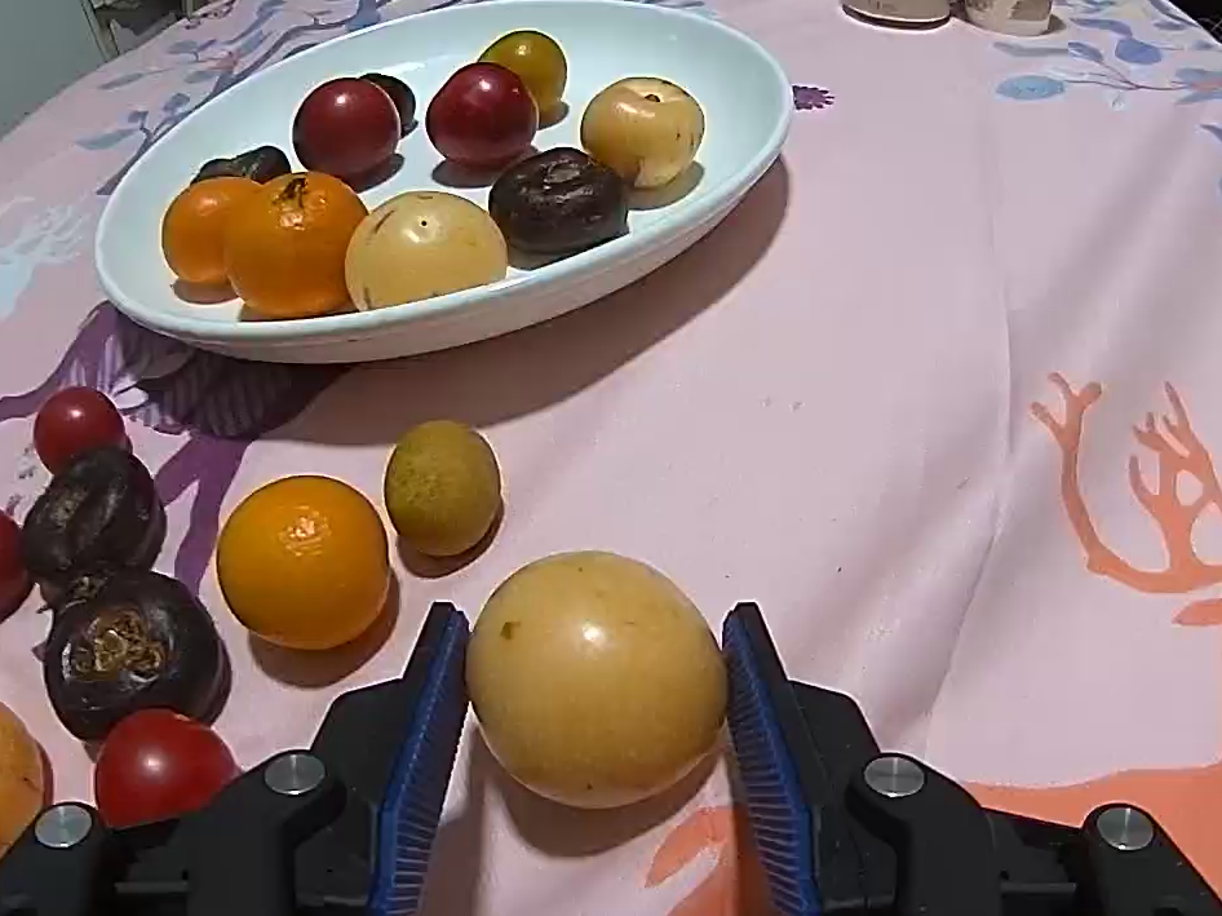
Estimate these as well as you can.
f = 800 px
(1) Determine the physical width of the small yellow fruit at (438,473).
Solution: Somewhere near 2.5 cm.
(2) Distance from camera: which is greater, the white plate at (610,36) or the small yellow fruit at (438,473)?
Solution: The white plate is deeper.
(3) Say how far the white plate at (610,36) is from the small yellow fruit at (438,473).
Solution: ~25.3 cm
